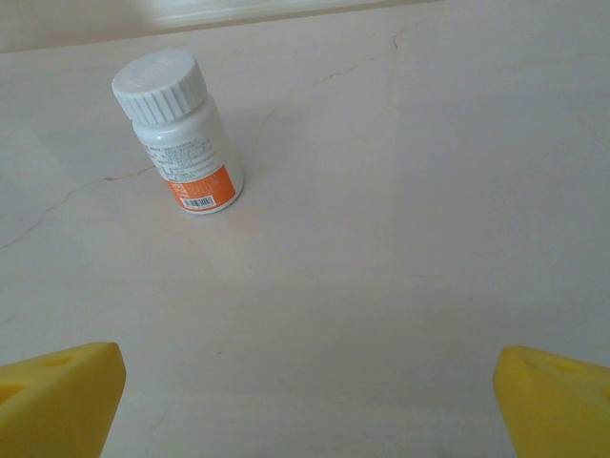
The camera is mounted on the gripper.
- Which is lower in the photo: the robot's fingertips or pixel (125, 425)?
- pixel (125, 425)
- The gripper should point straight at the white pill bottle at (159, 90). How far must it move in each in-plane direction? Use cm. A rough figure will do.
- left 7 cm / up 5 cm
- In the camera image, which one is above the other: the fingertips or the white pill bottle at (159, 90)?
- the white pill bottle at (159, 90)
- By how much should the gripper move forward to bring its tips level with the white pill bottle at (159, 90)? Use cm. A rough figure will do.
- 10 cm
